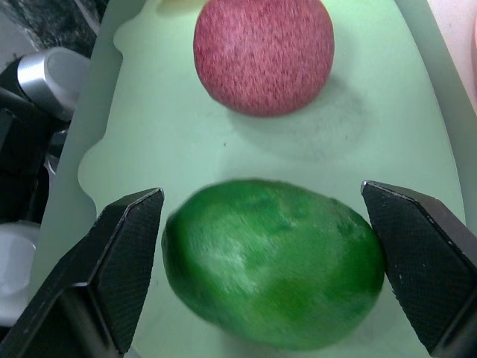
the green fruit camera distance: 7.1 cm
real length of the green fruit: 6.1 cm
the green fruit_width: 4.2 cm
